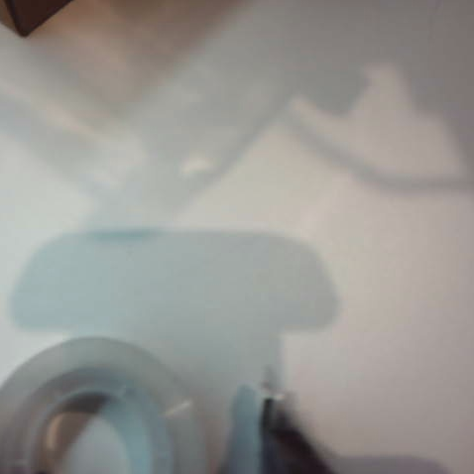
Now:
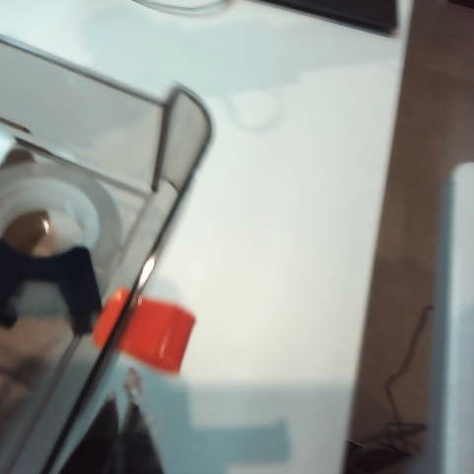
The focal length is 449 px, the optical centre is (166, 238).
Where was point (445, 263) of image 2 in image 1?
out of view
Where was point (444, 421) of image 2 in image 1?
out of view
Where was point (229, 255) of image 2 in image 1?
out of view
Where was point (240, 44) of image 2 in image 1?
out of view
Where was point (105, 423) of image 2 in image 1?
on the gripper
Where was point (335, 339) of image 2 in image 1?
out of view
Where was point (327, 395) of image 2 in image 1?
out of view
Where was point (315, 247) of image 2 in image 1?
out of view
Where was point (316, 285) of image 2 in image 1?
out of view
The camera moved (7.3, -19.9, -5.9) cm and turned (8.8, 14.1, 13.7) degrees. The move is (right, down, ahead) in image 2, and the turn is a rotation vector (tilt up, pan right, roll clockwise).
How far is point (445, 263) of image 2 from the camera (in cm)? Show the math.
Match in image 1: out of view, so can't triangulate
Estimated depth ≈ 33.7 cm
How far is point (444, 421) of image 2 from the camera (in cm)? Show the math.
Match in image 1: out of view, so can't triangulate
Estimated depth ≈ 27.2 cm
